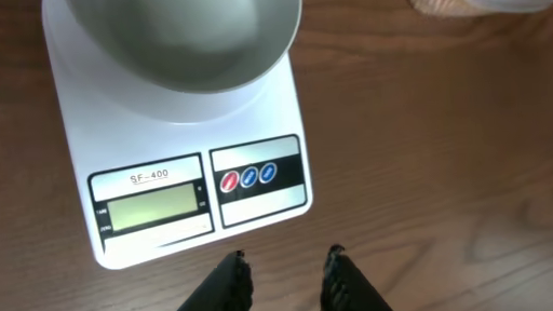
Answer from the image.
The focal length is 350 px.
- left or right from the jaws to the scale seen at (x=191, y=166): left
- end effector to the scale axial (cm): 13.1
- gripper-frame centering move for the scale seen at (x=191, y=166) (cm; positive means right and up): (-6.3, -3.8)
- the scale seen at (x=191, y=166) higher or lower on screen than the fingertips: higher
